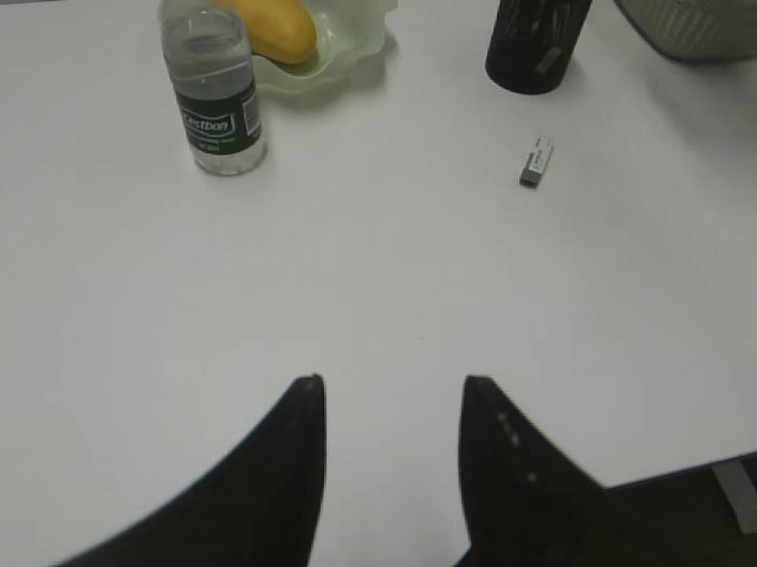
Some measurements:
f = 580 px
**Question:** Sliding the loose eraser straight sideways in the image until it meets the bottle located at (214, 99), which direction would it travel: left or right?
**Answer:** left

**Question:** Hooking the loose eraser and towing it leftward across the picture would take it which way, away from the centre or toward the centre?
**Answer:** toward the centre

